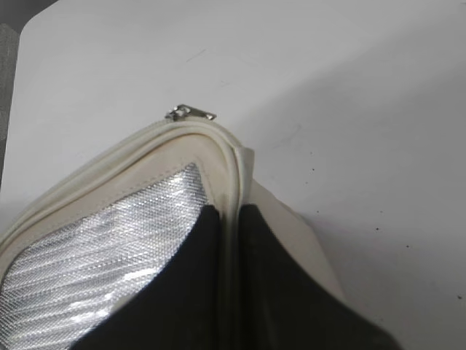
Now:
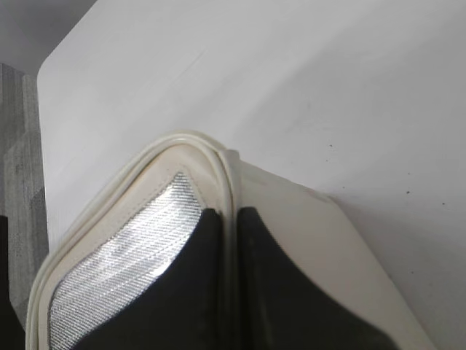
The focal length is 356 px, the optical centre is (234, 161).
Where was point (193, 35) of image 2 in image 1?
[199, 29]
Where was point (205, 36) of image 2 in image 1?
[211, 34]
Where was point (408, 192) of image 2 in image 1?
[377, 228]
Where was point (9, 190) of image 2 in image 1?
out of view
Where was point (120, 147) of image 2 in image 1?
[97, 121]
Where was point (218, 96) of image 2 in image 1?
[211, 95]
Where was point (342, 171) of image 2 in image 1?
[319, 195]
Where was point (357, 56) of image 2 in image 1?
[355, 90]
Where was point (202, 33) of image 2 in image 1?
[209, 29]
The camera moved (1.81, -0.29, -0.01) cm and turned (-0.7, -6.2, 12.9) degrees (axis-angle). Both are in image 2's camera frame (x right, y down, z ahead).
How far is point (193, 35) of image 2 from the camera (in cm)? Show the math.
In image 1: (199, 29)
Lens distortion: small
Without the rotation = (199, 29) rotated by (0.7, 6.2, -12.9) degrees = (208, 32)
Disparity in x = 208 − 193 = 15 px
Pixels from centre = 208 − 234 = -26 px
Depth = (focal length × move right − pixels from centre × move ahead) ÷ disparity = (356 × 1.81 − (-26) × (-0.01)) ÷ 15 = (644.36 − 0.26) ÷ 15 = 644.1 ÷ 15 = 42.9 cm
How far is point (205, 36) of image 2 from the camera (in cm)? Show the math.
In image 1: (211, 34)
Lens distortion: small
Without the rotation = (211, 34) rotated by (0.7, 6.2, -12.9) degrees = (221, 34)
Disparity in x = 221 − 205 = 16 px
Pixels from centre = 221 − 234 = -13 px
Depth = (focal length × move right − pixels from centre × move ahead) ÷ disparity = (356 × 1.81 − (-13) × (-0.01)) ÷ 16 = (644.36 − 0.13) ÷ 16 = 644.23 ÷ 16 = 40.3 cm
